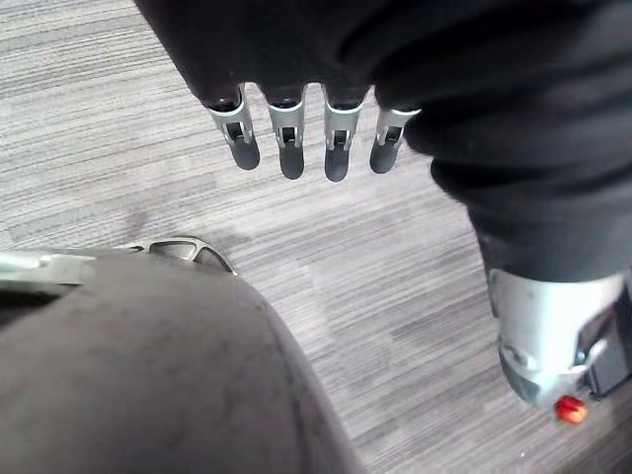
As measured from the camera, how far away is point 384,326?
62.8 centimetres

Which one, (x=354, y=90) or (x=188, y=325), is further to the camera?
(x=188, y=325)

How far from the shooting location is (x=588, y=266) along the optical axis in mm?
71

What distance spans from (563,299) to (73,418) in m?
0.13

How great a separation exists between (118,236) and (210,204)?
162mm

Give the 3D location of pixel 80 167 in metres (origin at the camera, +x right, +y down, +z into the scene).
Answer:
(-0.414, -0.131, 0.507)

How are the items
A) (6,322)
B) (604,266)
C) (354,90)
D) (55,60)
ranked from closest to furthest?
(604,266)
(354,90)
(6,322)
(55,60)

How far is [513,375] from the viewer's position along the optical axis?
10.5 centimetres

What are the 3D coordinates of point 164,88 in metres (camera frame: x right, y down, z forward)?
(-0.289, -0.280, 0.539)

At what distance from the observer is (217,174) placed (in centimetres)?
55.8

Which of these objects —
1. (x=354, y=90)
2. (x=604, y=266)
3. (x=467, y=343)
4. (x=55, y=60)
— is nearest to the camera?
(x=604, y=266)

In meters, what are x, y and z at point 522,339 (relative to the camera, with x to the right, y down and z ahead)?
(0.061, 0.029, 0.093)

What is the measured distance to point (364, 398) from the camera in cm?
61.4

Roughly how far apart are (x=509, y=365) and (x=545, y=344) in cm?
1.9

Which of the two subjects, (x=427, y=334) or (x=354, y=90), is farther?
(x=427, y=334)

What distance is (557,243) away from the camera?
0.224 feet

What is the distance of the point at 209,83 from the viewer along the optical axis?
8.9 centimetres

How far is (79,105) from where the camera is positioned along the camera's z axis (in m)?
0.51

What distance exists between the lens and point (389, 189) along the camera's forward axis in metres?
0.64

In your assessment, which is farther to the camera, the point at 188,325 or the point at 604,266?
the point at 188,325

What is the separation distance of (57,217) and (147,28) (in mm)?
365

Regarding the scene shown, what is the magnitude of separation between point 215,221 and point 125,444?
512 millimetres
